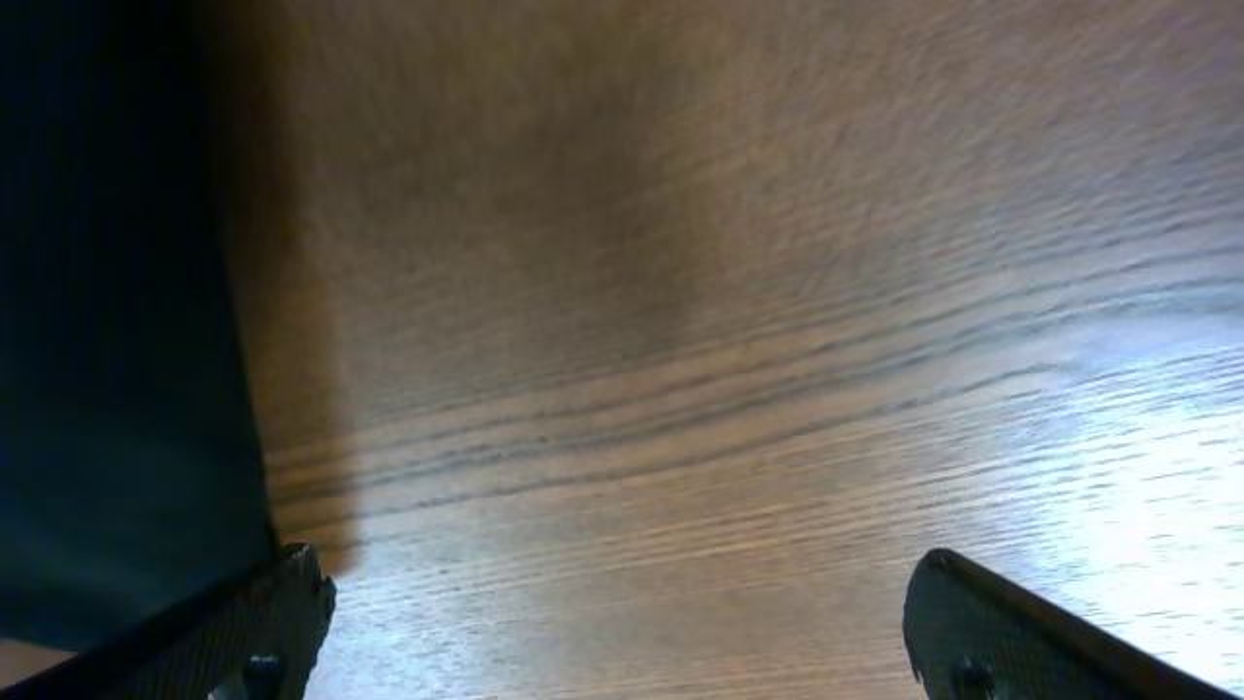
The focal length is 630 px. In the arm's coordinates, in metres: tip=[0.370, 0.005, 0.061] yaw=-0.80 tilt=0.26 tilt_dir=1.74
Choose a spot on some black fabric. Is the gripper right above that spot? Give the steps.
Black fabric: at (131, 473)
Spot straight below the gripper: (675, 411)
Offset right in the picture: about -0.166 m
Offset up in the picture: about -0.033 m
Picture right, in the arm's axes = (cos(yaw), sin(yaw)) = (cos(-0.80), sin(-0.80)) = (0.697, -0.717)
Picture up, in the arm's axes = (-sin(yaw), cos(yaw)) = (0.717, 0.697)
Move = offset right * picture right + offset up * picture up = -0.166 * (0.697, -0.717) + (-0.033) * (0.717, 0.697) = (-0.139, 0.096) m
Target = tip + move = (0.370, 0.005) + (-0.139, 0.096) = (0.231, 0.101) m
Distance to move = sqrt((-0.139)^2 + 0.096^2) = 0.169 m
Lined up (within 0.02 m)? 0.169 >= 0.02, so no
